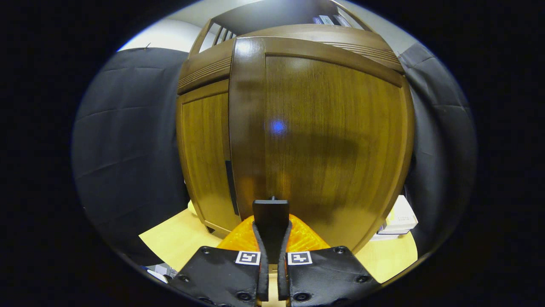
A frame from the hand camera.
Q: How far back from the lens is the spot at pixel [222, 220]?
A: 37.4 centimeters or so.
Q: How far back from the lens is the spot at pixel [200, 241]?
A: 41.0 centimeters or so.
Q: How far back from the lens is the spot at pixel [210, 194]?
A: 33.8 centimeters or so.
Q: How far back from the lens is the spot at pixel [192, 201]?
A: 38.5 centimeters or so.
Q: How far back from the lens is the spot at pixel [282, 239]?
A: 8.9 centimeters or so.
